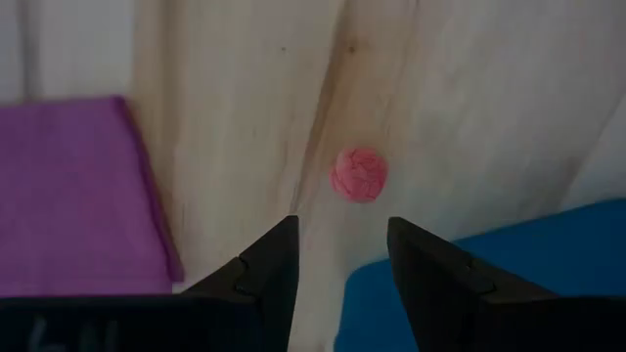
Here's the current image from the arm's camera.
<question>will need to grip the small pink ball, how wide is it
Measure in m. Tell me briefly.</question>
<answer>I'd estimate 0.028 m.</answer>
